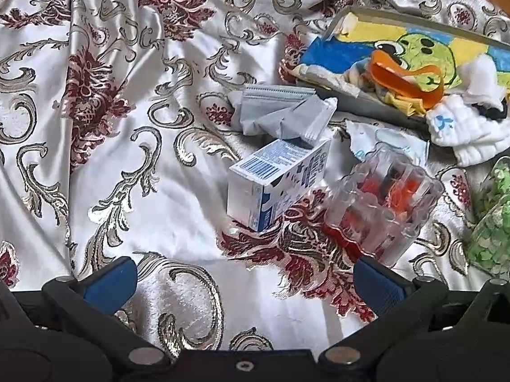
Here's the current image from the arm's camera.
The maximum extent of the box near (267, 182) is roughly 0.097 meters.
